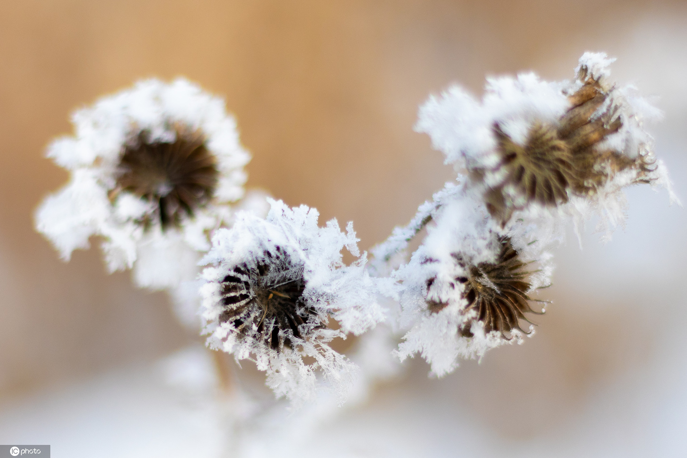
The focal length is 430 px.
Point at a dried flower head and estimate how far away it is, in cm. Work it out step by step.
Pixel: (545, 139)
Endpoints: (419, 129), (650, 139)
Apparent span = √((650 - 419)² + (139 - 129)²) = 231 px
Real span ≈ 2.4 cm
Distance = focal length × real span / apparent span = 430 × 2.4 / 231 = 4.5 cm
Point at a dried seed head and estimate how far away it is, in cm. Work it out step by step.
Pixel: (564, 154)
Endpoints: (487, 205), (620, 119)
Apparent span = √((620 - 487)² + (205 - 119)²) = 158 px
Real span ≈ 1.6 cm
Distance = focal length × real span / apparent span = 430 × 1.6 / 158 = 4.4 cm
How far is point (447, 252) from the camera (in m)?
0.05
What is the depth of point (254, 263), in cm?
4.8
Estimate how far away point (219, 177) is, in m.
0.06
